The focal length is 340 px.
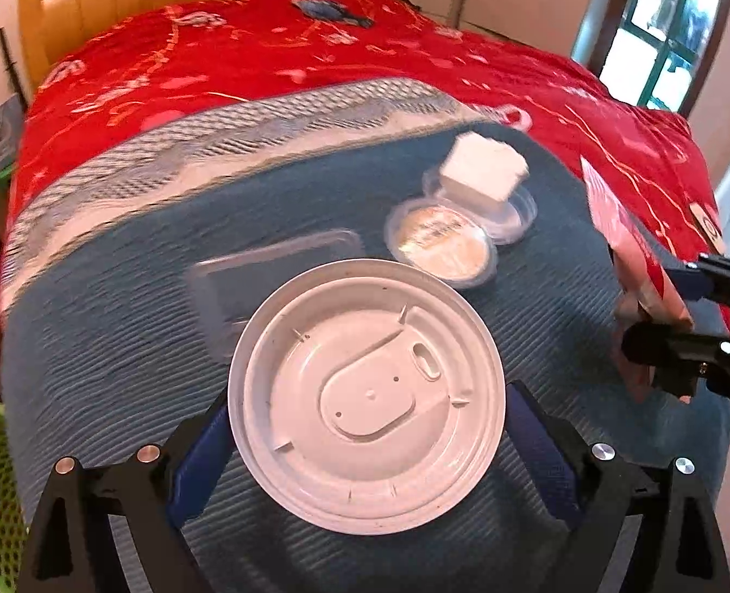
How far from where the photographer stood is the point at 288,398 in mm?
107

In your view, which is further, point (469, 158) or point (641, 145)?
point (641, 145)

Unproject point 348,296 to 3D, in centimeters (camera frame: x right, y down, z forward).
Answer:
(-0.6, 0.0, 11.6)

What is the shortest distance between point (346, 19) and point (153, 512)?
1351mm

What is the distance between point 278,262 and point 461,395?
100 mm

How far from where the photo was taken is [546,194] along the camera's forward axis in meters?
0.296

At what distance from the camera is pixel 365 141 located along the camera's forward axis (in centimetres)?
32.3

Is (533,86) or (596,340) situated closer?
(596,340)

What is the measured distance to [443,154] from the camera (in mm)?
318

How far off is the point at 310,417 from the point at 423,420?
3.7 centimetres

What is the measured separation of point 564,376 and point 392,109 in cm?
36.9

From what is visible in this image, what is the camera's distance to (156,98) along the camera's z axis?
393 mm

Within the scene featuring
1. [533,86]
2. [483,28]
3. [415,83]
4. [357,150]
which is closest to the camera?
[357,150]

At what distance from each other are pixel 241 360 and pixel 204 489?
44mm

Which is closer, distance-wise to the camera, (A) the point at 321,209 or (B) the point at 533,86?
(A) the point at 321,209

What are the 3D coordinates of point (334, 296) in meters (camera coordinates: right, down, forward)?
(-0.011, 0.000, 0.115)

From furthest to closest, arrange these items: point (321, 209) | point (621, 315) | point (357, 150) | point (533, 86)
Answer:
point (533, 86)
point (357, 150)
point (321, 209)
point (621, 315)

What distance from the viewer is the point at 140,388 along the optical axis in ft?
0.488

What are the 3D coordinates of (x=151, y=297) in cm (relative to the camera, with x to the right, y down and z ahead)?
(-13.8, 0.1, 18.4)

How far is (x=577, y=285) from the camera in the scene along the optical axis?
8.45 inches

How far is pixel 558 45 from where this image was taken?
1122 mm

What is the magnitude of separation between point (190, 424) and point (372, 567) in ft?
0.328

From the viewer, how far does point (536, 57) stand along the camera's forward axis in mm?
857
